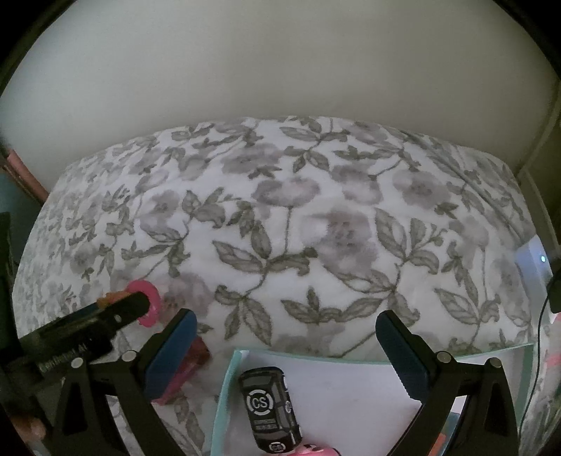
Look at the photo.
Query: Could you tell me how far apart point (175, 395) and point (288, 186) really are?
Result: 23.4 centimetres
Query: What distance separates point (288, 186) from the camera?
Result: 22.0 centimetres
Query: Depth estimate for point (175, 395), please.
Result: 14.0 centimetres
Query: how far away is point (409, 198) from point (385, 208)
Result: 3.5 centimetres
Query: Let me know the depth of point (409, 198).
Result: 19.8 centimetres
Query: Checking: how far is point (398, 267) from point (153, 266)?
Result: 23.8 centimetres
Query: Tell me the distance between the camera and point (340, 274).
Result: 17.3 centimetres
